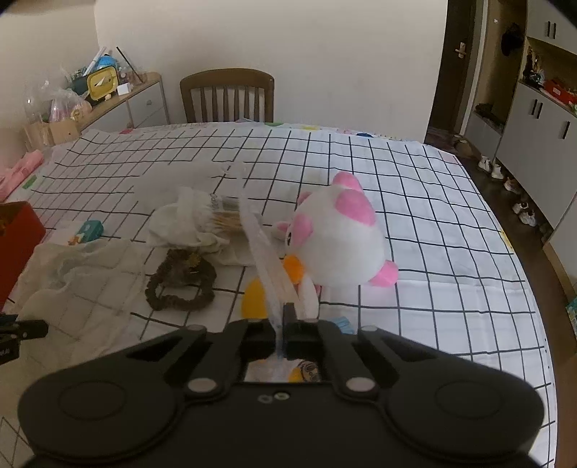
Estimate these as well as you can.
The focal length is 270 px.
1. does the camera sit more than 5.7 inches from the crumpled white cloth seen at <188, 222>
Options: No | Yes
Yes
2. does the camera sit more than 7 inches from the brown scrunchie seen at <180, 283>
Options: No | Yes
Yes
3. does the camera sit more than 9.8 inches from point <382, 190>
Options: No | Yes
Yes
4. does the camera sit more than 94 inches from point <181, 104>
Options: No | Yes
No
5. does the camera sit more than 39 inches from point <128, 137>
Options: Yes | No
No
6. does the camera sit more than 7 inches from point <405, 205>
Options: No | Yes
Yes
